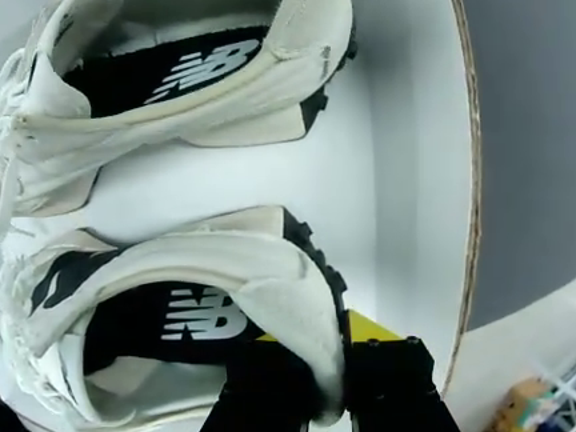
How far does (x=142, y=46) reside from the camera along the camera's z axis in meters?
0.13

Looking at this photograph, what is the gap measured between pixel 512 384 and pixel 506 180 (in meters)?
2.46

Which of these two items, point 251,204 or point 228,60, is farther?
point 251,204

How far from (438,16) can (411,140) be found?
6.6cm

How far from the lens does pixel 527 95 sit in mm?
188

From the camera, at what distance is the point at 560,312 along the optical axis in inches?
52.88

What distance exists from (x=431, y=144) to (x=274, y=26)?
86 mm

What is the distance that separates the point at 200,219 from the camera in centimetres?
18.3

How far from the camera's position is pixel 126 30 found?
111mm

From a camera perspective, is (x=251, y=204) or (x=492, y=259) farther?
(x=492, y=259)

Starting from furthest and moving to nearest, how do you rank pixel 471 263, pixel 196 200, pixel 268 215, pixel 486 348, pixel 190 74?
pixel 486 348, pixel 196 200, pixel 268 215, pixel 190 74, pixel 471 263

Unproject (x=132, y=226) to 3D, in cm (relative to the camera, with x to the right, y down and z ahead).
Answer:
(-11.2, 0.8, 18.0)

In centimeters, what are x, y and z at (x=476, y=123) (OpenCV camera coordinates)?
(7.1, -3.6, 8.6)

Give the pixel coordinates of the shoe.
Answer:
(171, 320)

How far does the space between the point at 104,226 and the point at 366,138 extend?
0.20 meters

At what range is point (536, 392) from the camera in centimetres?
124.0

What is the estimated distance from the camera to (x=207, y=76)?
0.12m

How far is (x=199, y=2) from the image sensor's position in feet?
0.34
